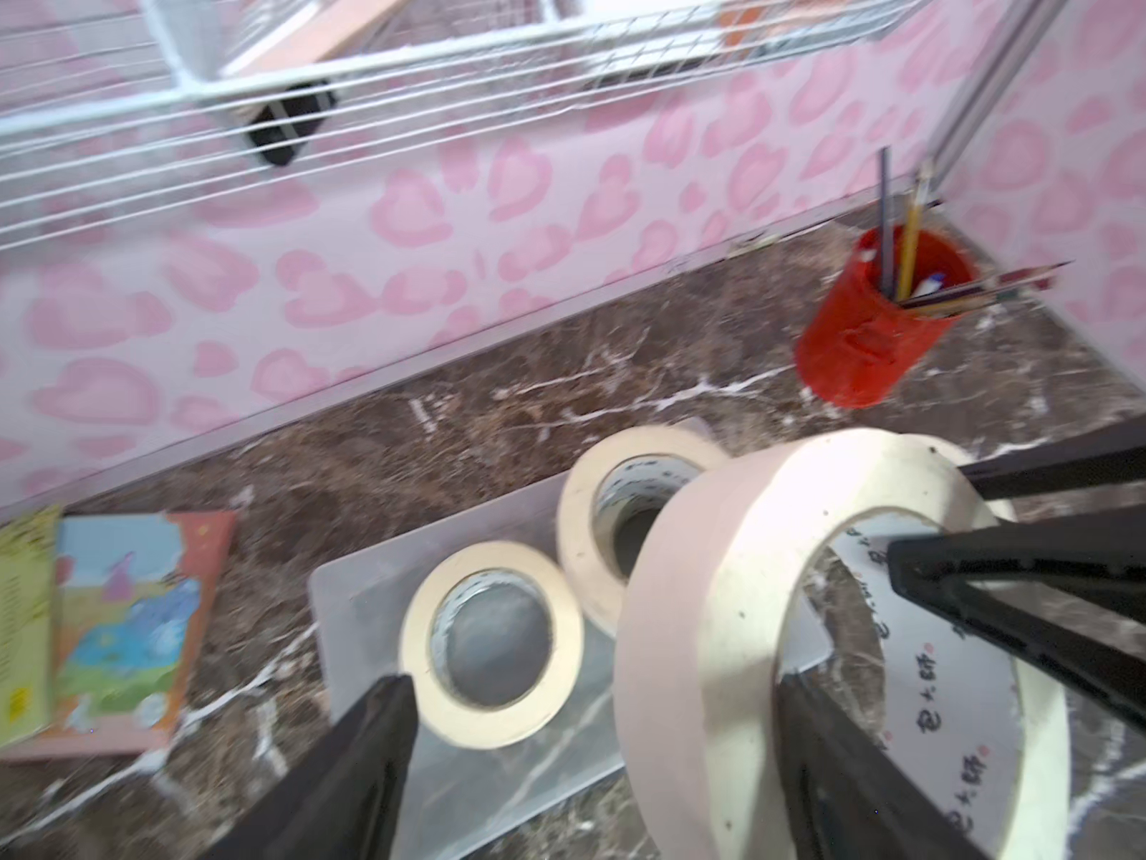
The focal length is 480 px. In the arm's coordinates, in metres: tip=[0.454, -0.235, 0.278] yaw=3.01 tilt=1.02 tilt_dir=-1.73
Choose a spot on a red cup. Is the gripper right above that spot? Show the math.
Red cup: at (861, 345)
Spot straight below the gripper: (572, 732)
Error right in the picture ≈ 0.222 m
Error up in the picture ≈ 0.244 m
Picture right, in the arm's axes = (cos(yaw), sin(yaw)) = (cos(3.01), sin(3.01)) = (-0.991, 0.131)
Picture up, in the arm's axes = (-sin(yaw), cos(yaw)) = (-0.131, -0.991)
Move = error right · picture right + error up · picture up = 0.222 · (-0.991, 0.131) + 0.244 · (-0.131, -0.991) = (-0.252, -0.213) m
Goal = tip + move = (0.454, -0.235) + (-0.252, -0.213) = (0.202, -0.448) m
Length of the move = √((-0.252)² + (-0.213)²) = 0.330 m
Lined up (within 0.02 m)? 0.330 ≥ 0.02, so no
